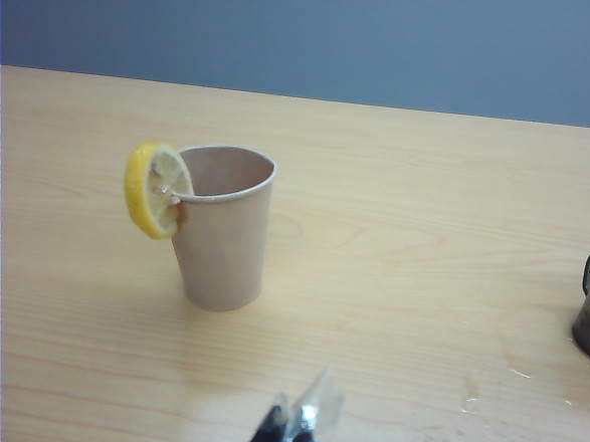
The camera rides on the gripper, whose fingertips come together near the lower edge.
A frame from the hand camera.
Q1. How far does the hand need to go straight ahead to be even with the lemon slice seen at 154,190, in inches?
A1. Around 6.3 inches

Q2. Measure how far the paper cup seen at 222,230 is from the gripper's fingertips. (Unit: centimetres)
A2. Around 18.8 centimetres

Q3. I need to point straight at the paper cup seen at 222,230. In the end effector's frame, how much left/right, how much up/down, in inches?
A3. Left by 2.2 inches, down by 1.8 inches

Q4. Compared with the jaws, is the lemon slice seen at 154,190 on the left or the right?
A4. Left

